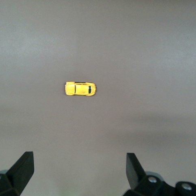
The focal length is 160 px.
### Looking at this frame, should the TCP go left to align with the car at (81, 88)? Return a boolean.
true

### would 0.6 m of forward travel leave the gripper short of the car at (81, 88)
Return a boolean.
false

